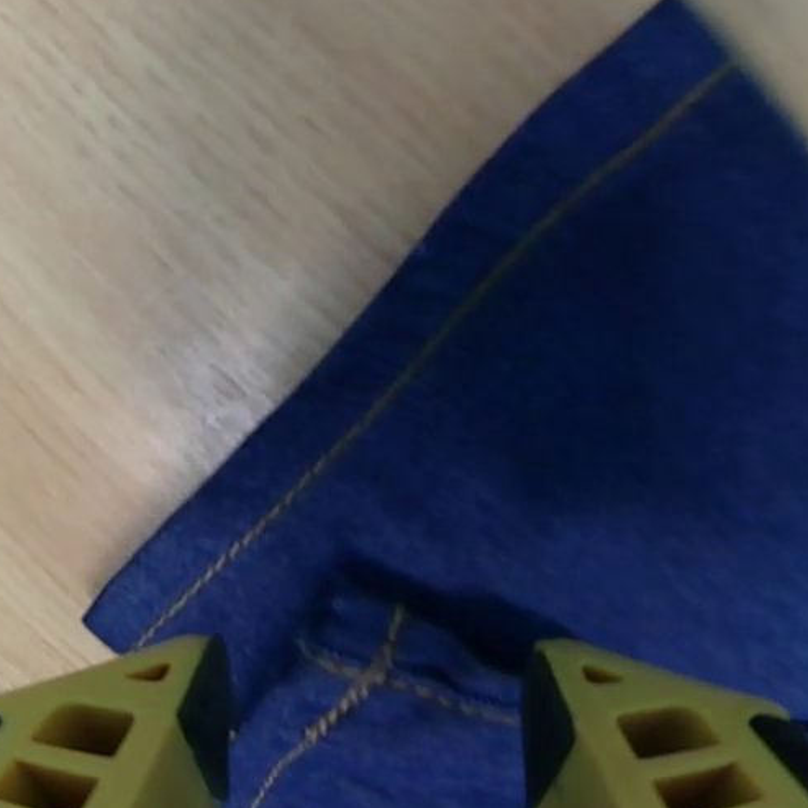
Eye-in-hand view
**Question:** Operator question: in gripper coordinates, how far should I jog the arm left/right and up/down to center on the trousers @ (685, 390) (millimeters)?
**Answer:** right 47 mm / up 29 mm

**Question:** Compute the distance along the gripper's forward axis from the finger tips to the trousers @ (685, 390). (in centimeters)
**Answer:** approx. 3 cm

